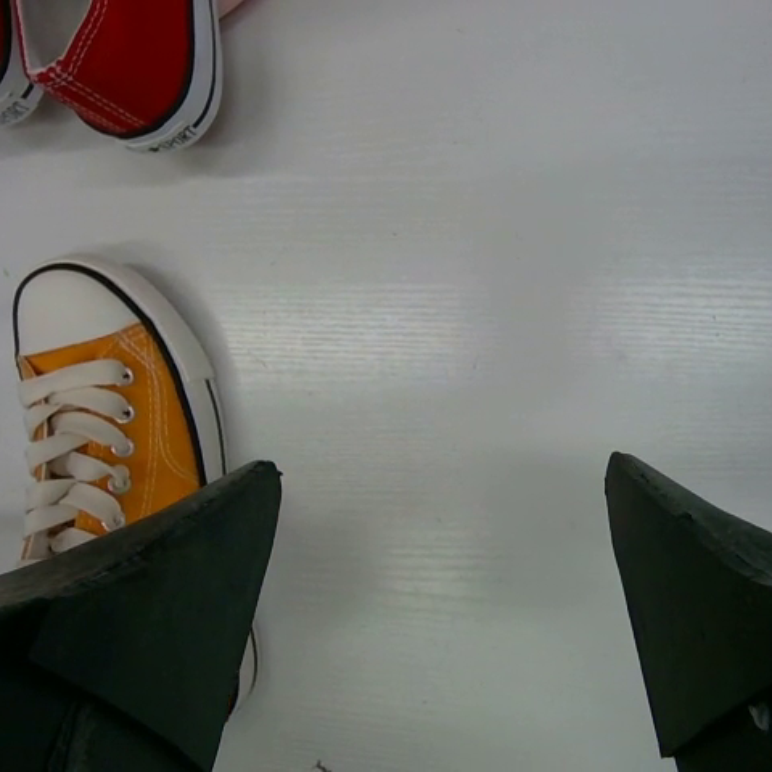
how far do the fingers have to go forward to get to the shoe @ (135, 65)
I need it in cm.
17.9 centimeters.

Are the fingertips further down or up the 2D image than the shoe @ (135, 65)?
Down.

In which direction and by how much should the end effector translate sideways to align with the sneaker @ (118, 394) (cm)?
15.6 centimeters left.

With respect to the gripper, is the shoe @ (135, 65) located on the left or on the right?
Left.

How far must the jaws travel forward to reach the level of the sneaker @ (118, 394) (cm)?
10.8 centimeters.

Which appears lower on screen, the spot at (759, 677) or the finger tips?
The spot at (759, 677).

